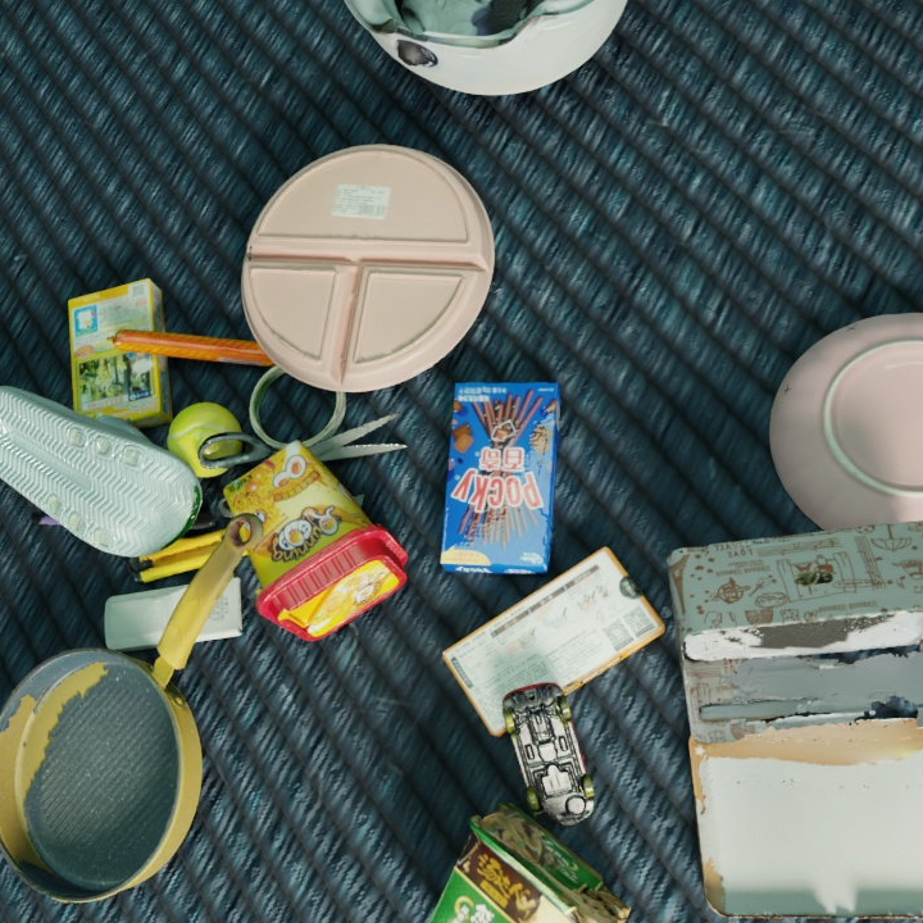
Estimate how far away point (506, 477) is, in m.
0.936
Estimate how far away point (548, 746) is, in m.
0.846
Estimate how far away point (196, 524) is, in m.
1.048
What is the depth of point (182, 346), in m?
1.046
